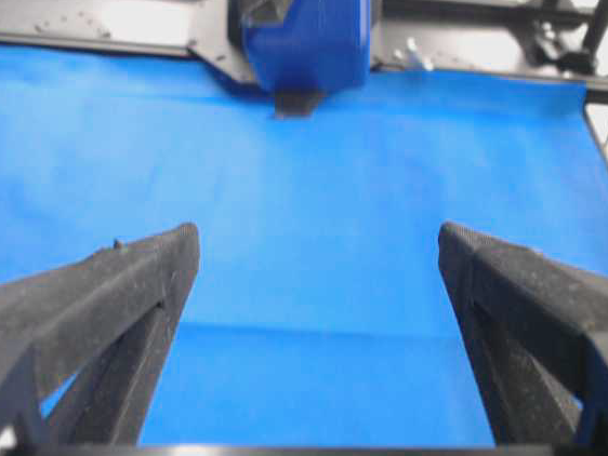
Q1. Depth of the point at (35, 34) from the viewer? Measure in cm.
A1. Seen from the camera, the point at (35, 34) lies at a depth of 69.6cm.

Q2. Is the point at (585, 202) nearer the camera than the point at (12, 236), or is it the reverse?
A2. Measured from the camera, the closer of the point at (585, 202) and the point at (12, 236) is the point at (12, 236).

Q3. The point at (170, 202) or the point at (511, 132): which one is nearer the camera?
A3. Comparing the point at (170, 202) and the point at (511, 132), the smaller distance from the camera belongs to the point at (170, 202).

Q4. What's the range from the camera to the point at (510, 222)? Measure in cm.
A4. In this image, the depth of the point at (510, 222) is roughly 58.4cm.

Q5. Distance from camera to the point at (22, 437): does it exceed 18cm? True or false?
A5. False.

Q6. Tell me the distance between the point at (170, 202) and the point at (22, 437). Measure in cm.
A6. The point at (170, 202) and the point at (22, 437) sit about 48.4cm from each other.

